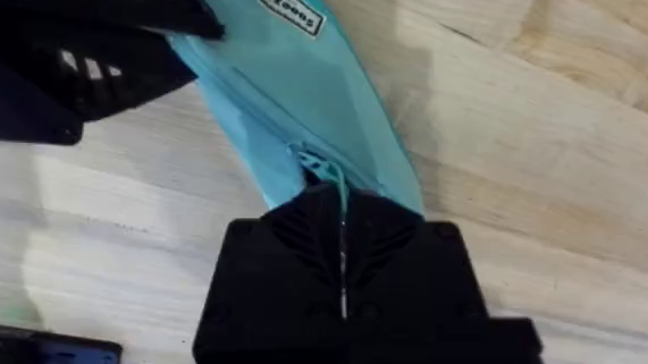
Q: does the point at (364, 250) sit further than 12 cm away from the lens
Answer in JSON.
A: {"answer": true}
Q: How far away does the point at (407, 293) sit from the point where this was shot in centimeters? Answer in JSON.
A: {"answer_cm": 13.5}
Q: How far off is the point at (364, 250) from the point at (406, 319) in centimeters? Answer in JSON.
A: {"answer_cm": 4.0}
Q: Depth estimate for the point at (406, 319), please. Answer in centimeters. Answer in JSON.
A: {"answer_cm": 12.6}
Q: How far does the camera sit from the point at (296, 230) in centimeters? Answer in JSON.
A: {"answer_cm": 16.6}
